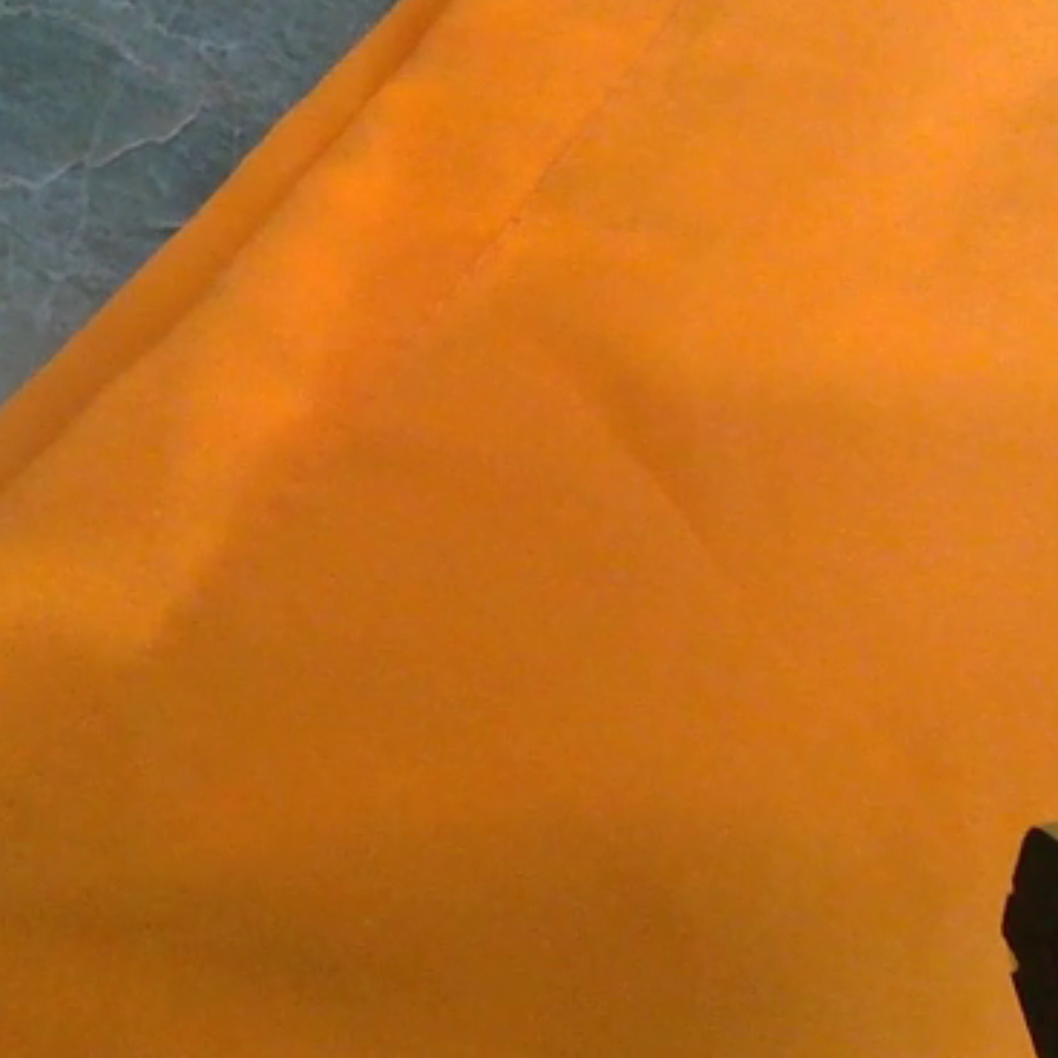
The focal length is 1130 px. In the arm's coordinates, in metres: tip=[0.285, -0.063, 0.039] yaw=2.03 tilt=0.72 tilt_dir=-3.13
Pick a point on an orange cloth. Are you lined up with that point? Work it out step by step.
Orange cloth: at (737, 441)
Spot straight below the gripper: (378, 856)
Offset right in the image: about 0.043 m
Offset up in the image: about 0.044 m
Image right, in the arm's axes = (cos(yaw), sin(yaw)) = (cos(2.03), sin(2.03)) = (-0.443, 0.896)
Image up, in the arm's axes = (-sin(yaw), cos(yaw)) = (-0.896, -0.443)
Move = offset right * image right + offset up * image up = 0.043 * (-0.443, 0.896) + 0.044 * (-0.896, -0.443) = (-0.058, 0.019) m
Target = tip + move = (0.285, -0.063) + (-0.058, 0.019) = (0.227, -0.044) m
Distance to move = sqrt((-0.058)^2 + 0.019^2) = 0.061 m
Lined up (within 0.02 m)? 0.061 >= 0.02, so no
